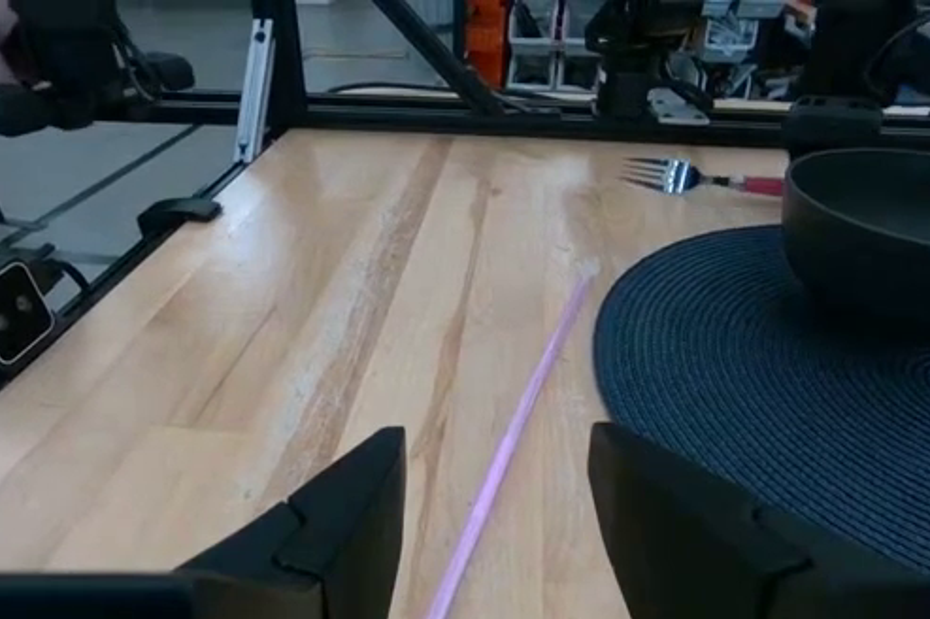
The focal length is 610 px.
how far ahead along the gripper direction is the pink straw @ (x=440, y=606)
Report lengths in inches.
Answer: 3.0
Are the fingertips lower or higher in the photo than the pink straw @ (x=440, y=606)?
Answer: higher
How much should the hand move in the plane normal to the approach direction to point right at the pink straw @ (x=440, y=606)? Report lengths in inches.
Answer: 0.3 to the left, 4.4 down
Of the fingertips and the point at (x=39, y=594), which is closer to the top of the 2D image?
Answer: the fingertips
